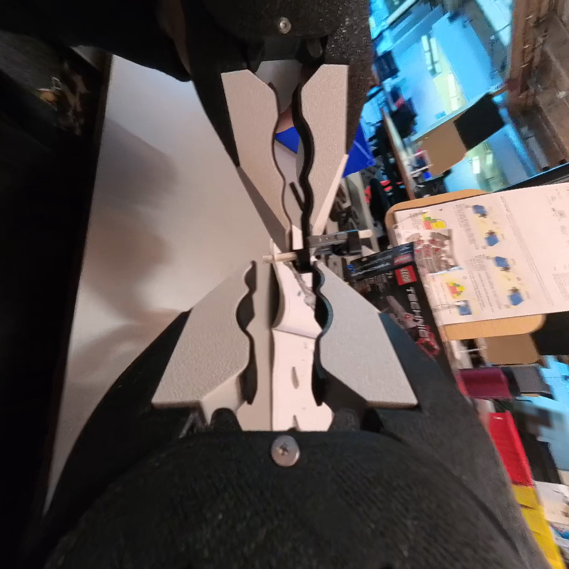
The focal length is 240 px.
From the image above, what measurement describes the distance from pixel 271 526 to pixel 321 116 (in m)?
0.158

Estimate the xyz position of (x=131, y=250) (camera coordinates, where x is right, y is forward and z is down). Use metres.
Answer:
(-0.125, 0.195, -0.028)

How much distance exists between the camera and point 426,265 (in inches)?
20.92

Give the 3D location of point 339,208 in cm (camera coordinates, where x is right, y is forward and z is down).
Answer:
(12.8, 56.1, -17.9)

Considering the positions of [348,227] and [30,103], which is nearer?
[30,103]

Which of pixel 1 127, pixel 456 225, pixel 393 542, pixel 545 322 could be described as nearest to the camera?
pixel 393 542

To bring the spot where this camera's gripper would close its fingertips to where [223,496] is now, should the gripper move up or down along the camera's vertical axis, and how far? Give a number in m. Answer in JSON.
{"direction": "down", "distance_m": 0.053}

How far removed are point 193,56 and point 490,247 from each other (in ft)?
2.086

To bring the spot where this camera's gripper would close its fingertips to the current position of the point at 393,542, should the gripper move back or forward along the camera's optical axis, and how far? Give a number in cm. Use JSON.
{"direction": "back", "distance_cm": 11.4}

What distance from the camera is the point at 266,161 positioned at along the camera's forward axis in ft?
0.426

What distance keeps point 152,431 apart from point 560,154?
765.1cm

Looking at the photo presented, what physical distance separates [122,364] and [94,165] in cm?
15.8

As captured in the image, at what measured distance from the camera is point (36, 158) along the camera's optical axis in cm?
16.9

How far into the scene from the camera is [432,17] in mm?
4584

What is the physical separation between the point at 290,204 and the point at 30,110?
1.034 feet

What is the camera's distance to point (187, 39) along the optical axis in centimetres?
11.0

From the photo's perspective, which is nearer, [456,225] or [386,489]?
[386,489]

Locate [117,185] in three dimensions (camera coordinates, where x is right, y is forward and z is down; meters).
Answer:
(-0.141, 0.201, -0.083)

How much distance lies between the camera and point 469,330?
48.2 cm

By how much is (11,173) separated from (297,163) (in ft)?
0.632

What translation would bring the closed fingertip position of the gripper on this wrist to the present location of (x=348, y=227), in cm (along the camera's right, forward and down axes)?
(14.9, 40.5, -11.8)

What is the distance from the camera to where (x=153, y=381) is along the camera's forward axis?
2.64 inches

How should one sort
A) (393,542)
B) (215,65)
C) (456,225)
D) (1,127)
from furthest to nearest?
(456,225) > (1,127) > (215,65) > (393,542)

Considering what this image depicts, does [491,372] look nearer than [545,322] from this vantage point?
Yes

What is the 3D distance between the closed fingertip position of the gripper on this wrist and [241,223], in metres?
0.176

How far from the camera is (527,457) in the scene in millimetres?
1862

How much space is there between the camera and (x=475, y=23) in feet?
14.775
